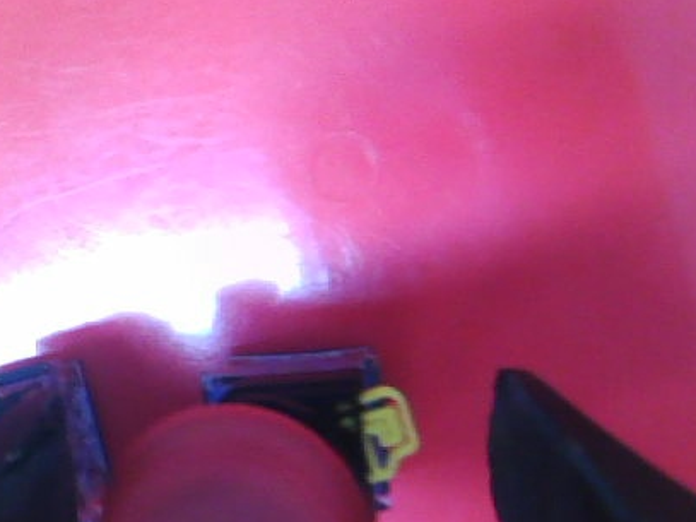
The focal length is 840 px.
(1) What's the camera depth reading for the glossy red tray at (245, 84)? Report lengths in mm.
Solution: ~186 mm
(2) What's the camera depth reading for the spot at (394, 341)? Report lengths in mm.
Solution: ~188 mm
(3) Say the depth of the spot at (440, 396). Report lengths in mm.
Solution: ~189 mm
